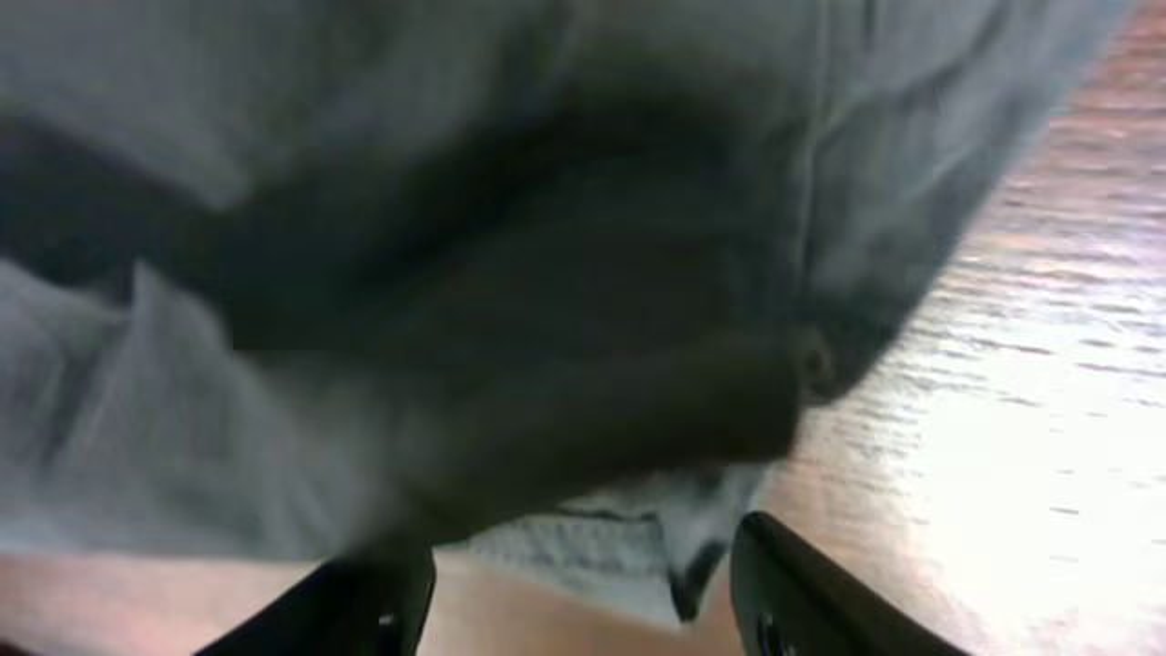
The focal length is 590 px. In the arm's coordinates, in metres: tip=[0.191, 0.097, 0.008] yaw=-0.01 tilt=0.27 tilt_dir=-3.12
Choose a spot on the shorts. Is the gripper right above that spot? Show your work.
Shorts: at (456, 237)
Where the gripper would land: (606, 462)
Error right in the image ≈ -0.027 m
Error up in the image ≈ 0.043 m
Image right, in the arm's axes = (cos(yaw), sin(yaw)) = (cos(-0.01), sin(-0.01)) = (1.000, -0.010)
Image up, in the arm's axes = (-sin(yaw), cos(yaw)) = (0.010, 1.000)
Move = error right × image right + error up × image up = -0.027 × (1.000, -0.010) + 0.043 × (0.010, 1.000) = (-0.027, 0.043) m
New position = tip + move = (0.191, 0.097) + (-0.027, 0.043) = (0.164, 0.140) m
Length of the move = √((-0.027)² + 0.043²) = 0.051 m
Lined up (within 0.02 m)? 0.051 ≥ 0.02, so no
